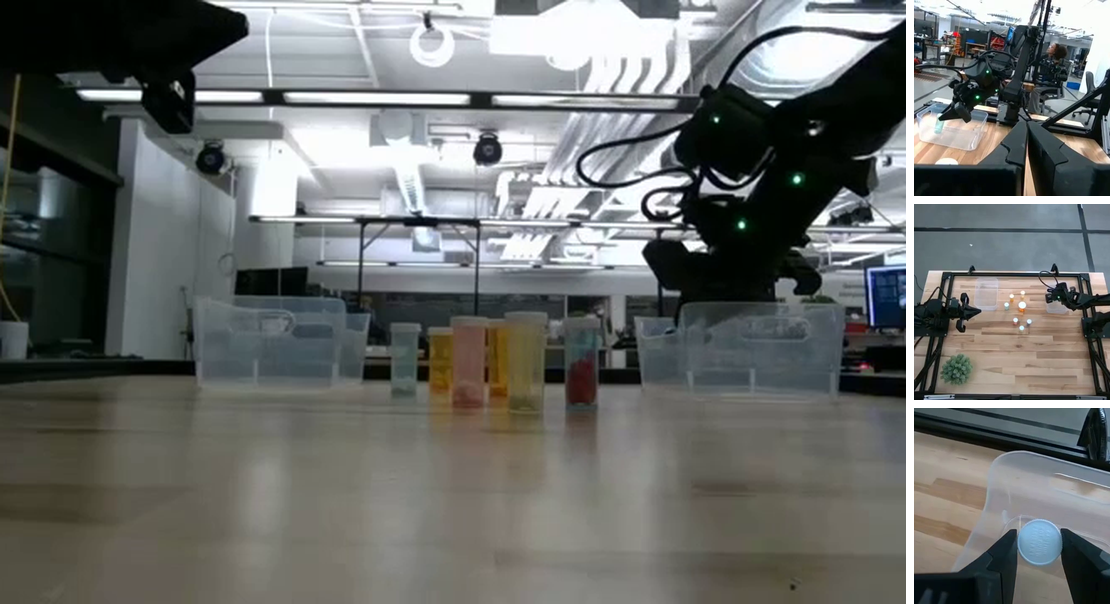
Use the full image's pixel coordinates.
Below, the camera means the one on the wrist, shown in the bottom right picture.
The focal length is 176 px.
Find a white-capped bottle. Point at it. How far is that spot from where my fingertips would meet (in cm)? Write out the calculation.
Where the fingertips would meet: pixel (1042, 535), depth ~ 10.9 cm
White-capped bottle: pixel (1039, 542), depth ~ 10.0 cm
Ahead = object depth - fingertip depth = 10.0 - 10.9 = -0.9 cm
Right of the fingertips ~ -0.2 cm
Down from the fingertips ~ 0.2 cm
Straight-line distance = sqrt(ahead**2 + right**2 + down**2) = sqrt((-0.9)**2 + (-0.2)**2 + 0.2**2) = 0.9 cm
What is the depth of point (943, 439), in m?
0.251
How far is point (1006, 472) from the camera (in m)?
0.226
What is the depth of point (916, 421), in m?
0.261
